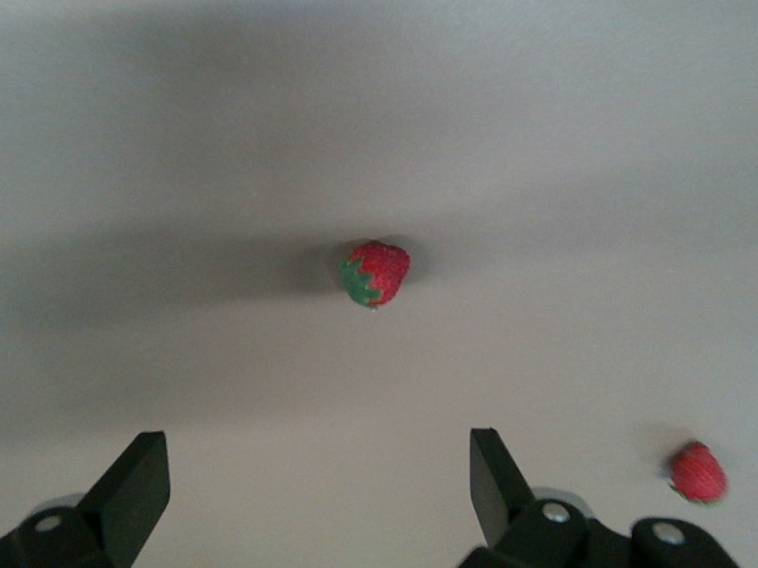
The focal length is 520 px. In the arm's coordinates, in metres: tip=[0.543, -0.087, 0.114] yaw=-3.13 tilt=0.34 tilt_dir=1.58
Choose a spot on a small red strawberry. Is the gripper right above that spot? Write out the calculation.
Small red strawberry: pixel (375, 268)
Where the gripper would land: (330, 258)
Gap right in the image ≈ 0.023 m
Gap up in the image ≈ 0.005 m
Image right, in the arm's axes = (cos(yaw), sin(yaw)) = (cos(-3.13), sin(-3.13)) = (-1.000, -0.012)
Image up, in the arm's axes = (-sin(yaw), cos(yaw)) = (0.012, -1.000)
Move = gap right * image right + gap up * image up = 0.023 * (-1.000, -0.012) + 0.005 * (0.012, -1.000) = (-0.023, -0.005) m
Goal = tip + move = (0.543, -0.087) + (-0.023, -0.005) = (0.520, -0.092) m
Length of the move = sqrt((-0.023)^2 + (-0.005)^2) = 0.024 m
Lined up (within 0.02 m)? 0.024 >= 0.02, so no
